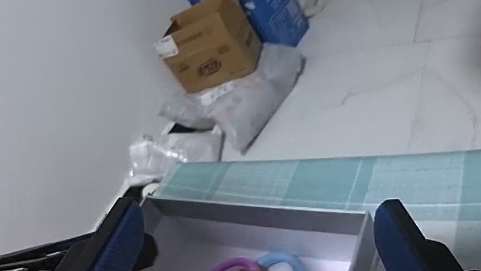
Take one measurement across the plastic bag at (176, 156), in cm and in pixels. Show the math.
True size ≈ 28.1 cm
Edge pixels: (130, 162), (221, 151)
Size in pixels = √((221 - 130)² + (162 - 151)²) = 92 px
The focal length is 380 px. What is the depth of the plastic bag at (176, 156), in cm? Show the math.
Depth = focal length · true size / size in pixels = 380 · 28.1 / 92 = 116.1 cm
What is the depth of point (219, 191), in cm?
33.9
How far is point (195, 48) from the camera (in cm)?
111.4
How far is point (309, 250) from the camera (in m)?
0.227
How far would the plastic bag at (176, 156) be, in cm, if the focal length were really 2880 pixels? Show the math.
Depth = focal length · true size / size in pixels = 2880 · 28.1 / 92 = 879.7 cm
